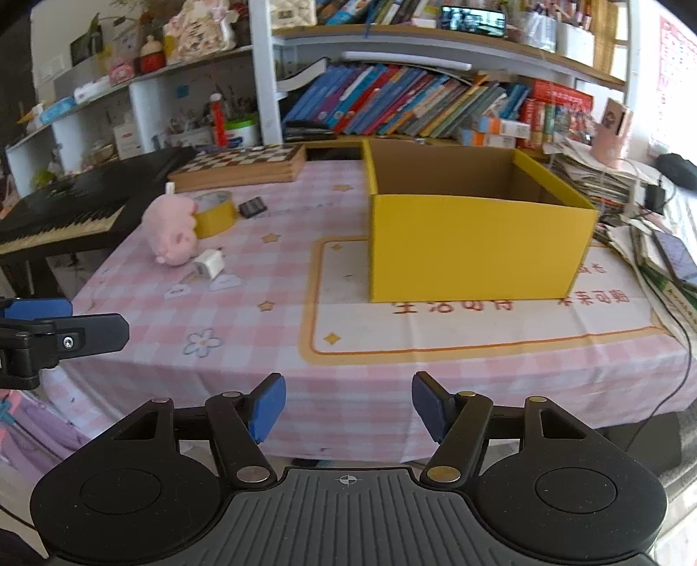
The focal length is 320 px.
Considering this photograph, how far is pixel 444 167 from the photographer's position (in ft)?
1.42

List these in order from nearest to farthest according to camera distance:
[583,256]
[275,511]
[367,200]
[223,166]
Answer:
[275,511], [583,256], [367,200], [223,166]

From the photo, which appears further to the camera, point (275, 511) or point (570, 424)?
point (570, 424)

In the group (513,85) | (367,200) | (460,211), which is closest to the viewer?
(460,211)

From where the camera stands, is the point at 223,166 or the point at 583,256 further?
the point at 223,166

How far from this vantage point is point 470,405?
0.09 m

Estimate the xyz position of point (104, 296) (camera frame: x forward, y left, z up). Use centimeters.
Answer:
(35.6, 33.9, 0.6)

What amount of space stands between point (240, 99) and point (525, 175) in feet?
2.72

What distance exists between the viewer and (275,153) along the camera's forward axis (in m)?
0.62

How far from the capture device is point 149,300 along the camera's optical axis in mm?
345

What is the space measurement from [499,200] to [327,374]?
0.686 feet

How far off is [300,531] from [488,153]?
49.7 cm

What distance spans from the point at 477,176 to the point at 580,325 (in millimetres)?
267

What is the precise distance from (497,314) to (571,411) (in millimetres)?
159

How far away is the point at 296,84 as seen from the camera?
24.74 inches

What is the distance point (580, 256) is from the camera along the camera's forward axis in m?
0.29

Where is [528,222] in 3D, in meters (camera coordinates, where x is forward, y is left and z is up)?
(0.263, -0.164, 0.073)

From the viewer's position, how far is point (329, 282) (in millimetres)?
360

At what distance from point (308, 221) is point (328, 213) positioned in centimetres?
3.8

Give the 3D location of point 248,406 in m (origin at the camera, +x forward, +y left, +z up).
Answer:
(0.094, 0.031, -0.033)

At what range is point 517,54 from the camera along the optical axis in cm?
54.6

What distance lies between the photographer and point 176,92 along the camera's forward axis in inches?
32.03

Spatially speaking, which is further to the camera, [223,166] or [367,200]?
[223,166]
